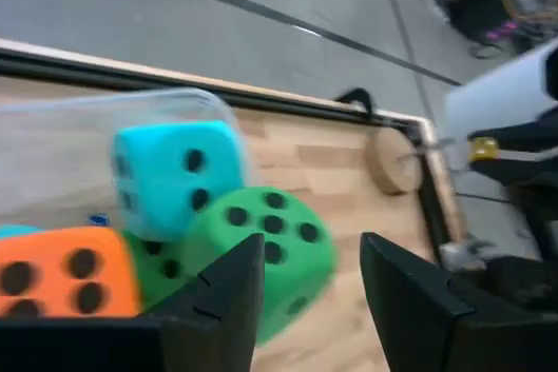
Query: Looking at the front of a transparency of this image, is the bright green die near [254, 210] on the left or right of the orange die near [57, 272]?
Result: Right
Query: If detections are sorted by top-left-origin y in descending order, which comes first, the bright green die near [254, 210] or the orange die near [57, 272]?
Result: The orange die
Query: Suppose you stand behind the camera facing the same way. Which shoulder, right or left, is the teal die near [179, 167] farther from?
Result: Right
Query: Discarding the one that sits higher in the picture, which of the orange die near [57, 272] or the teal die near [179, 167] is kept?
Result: The orange die
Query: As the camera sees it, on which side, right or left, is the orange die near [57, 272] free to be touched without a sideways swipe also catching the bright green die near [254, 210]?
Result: Left
